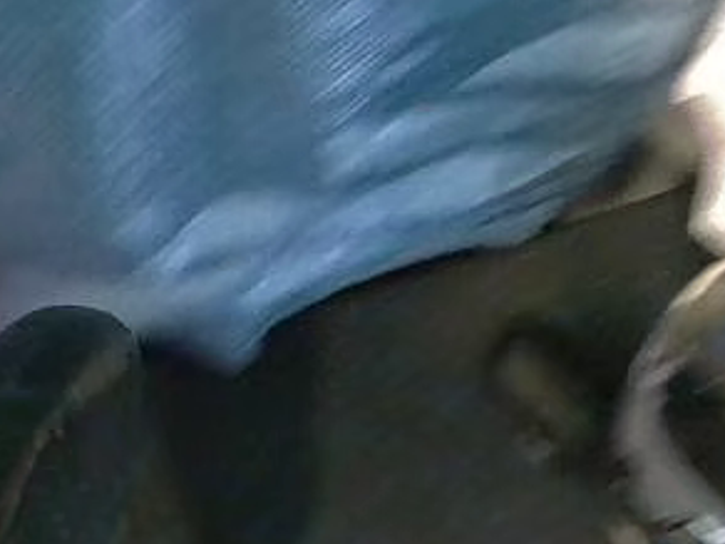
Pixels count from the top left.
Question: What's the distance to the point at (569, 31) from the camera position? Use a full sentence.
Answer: From the lens, the point at (569, 31) is about 36.7 centimeters away.

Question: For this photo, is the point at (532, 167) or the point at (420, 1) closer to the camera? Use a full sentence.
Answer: Between the point at (532, 167) and the point at (420, 1), the one more in the foreground is the point at (420, 1).

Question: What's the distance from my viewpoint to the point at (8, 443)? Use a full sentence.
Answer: The distance between the camera and the point at (8, 443) comes out to 6.9 centimeters.

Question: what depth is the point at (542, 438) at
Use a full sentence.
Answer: The point at (542, 438) has a depth from the camera of 81.1 centimeters.

